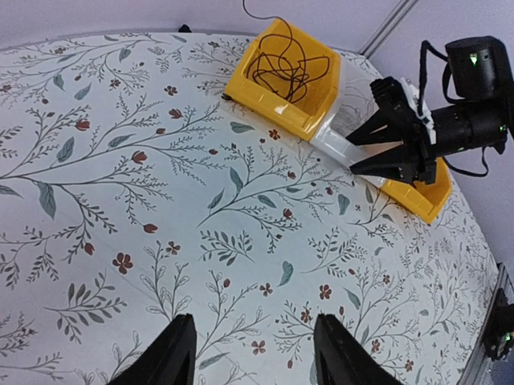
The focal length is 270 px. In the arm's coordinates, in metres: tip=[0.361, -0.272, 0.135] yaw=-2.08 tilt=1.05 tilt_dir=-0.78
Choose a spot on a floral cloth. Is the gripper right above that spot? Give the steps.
Floral cloth: at (152, 208)
Going straight down, the gripper lands at: (186, 330)
Gap right in the picture: about -0.041 m
Gap up in the picture: about 0.103 m
Picture right, in the arm's axes = (cos(yaw), sin(yaw)) = (cos(-2.08), sin(-2.08)) = (-0.487, -0.873)
Picture up, in the arm's axes = (-sin(yaw), cos(yaw)) = (0.873, -0.487)
Move = gap right * picture right + gap up * picture up = -0.041 * (-0.487, -0.873) + 0.103 * (0.873, -0.487) = (0.110, -0.014) m
Target = tip + move = (0.361, -0.272) + (0.110, -0.014) = (0.471, -0.286) m
Distance to move = sqrt(0.110^2 + (-0.014)^2) = 0.111 m
Lined up (within 0.02 m)? 0.111 >= 0.02, so no
